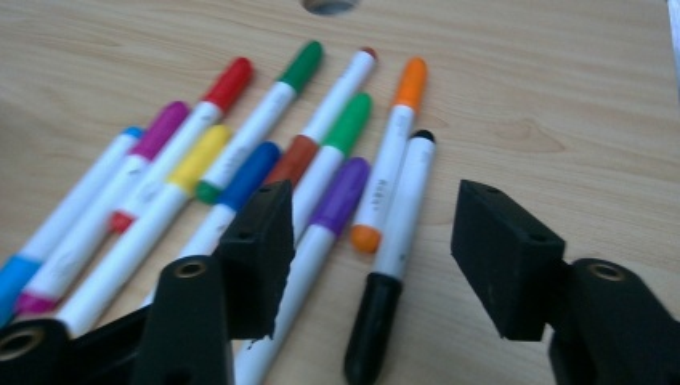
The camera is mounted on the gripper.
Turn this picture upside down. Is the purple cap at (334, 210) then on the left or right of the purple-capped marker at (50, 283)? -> left
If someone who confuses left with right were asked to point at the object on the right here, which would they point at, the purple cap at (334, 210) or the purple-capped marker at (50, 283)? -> the purple-capped marker
